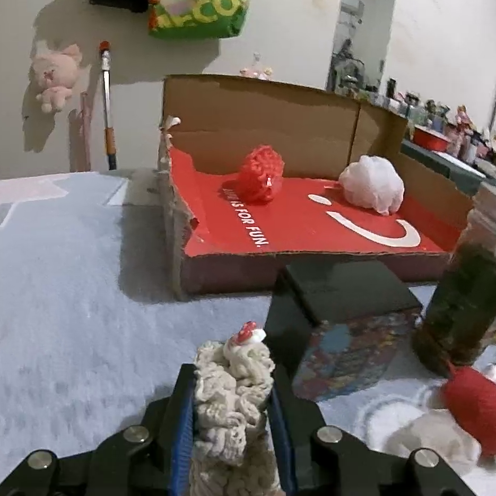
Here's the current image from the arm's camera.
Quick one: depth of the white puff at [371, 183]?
Somewhere near 37.3cm.
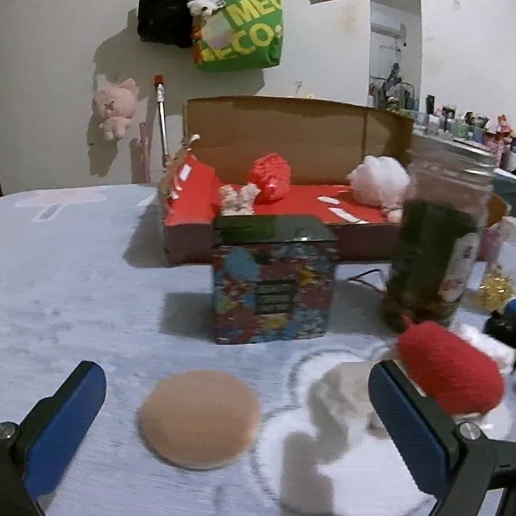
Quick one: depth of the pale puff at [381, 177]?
Somewhere near 38.6cm.
